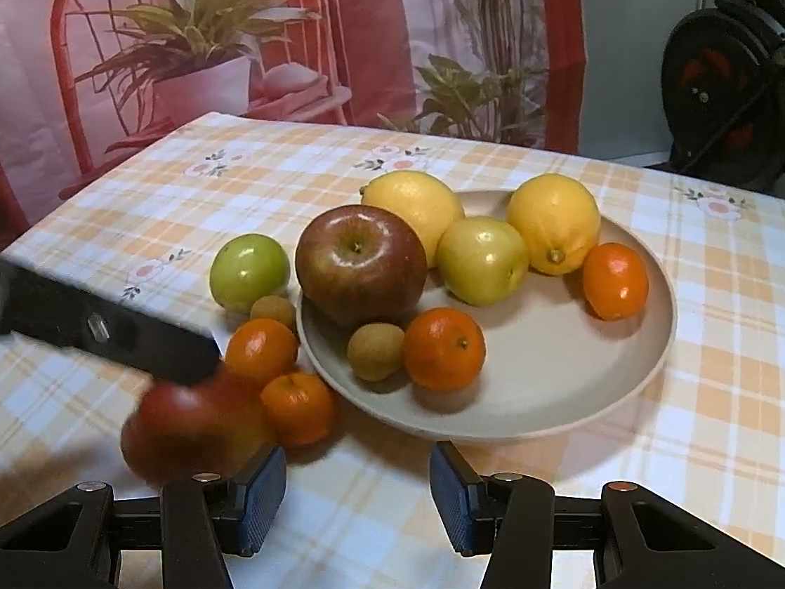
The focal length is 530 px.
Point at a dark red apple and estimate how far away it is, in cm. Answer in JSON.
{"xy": [361, 265], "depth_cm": 23.8}
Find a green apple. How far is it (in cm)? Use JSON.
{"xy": [251, 272], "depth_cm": 28.6}
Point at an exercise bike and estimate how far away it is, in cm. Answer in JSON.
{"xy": [755, 100], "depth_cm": 83.0}
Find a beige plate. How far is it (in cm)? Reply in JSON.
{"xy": [579, 395], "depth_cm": 22.3}
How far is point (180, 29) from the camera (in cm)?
59.1
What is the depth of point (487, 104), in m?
0.849
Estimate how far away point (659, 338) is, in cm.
21.7
